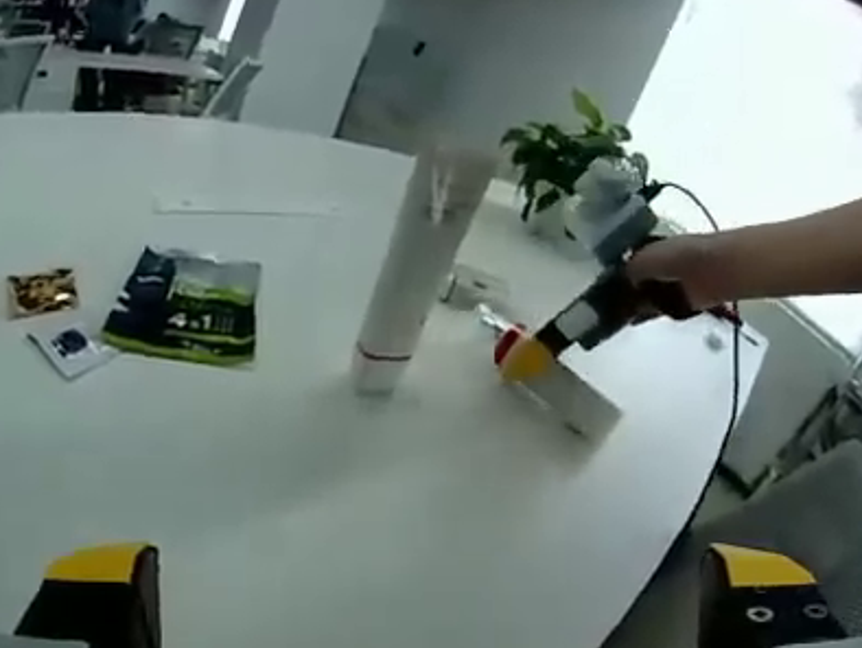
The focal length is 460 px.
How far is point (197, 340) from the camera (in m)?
0.305
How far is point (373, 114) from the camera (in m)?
3.457
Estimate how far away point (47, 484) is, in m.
0.166
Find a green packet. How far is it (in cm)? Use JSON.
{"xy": [184, 307], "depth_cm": 32.5}
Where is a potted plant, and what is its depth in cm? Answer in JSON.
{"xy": [552, 154], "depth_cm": 99.2}
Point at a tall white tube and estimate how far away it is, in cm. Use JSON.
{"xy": [447, 191], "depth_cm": 26.8}
